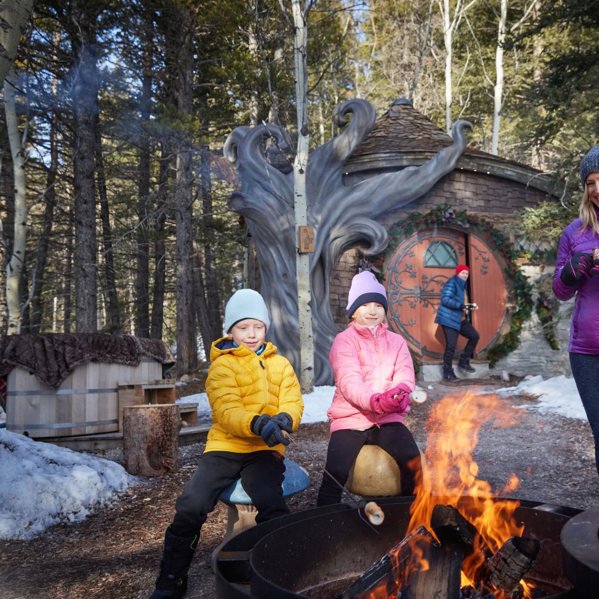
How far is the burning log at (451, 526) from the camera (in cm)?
217.2
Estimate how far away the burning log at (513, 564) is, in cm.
208.2
